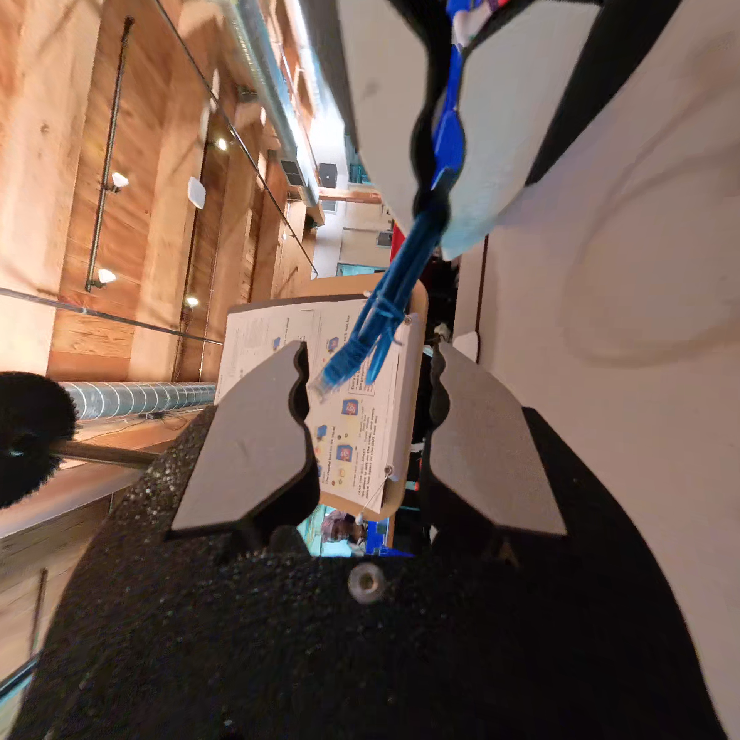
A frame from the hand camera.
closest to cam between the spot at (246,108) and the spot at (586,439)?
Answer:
the spot at (586,439)
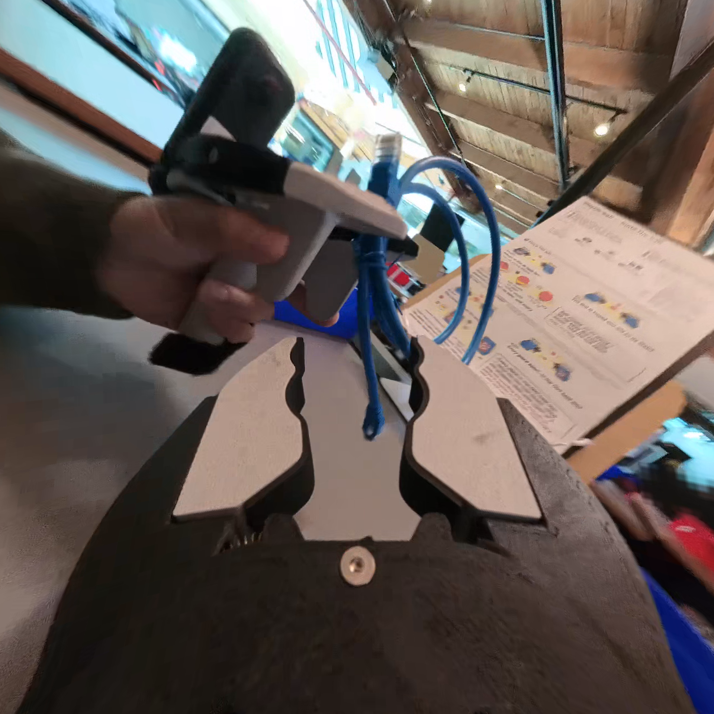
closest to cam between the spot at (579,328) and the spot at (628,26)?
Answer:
the spot at (579,328)
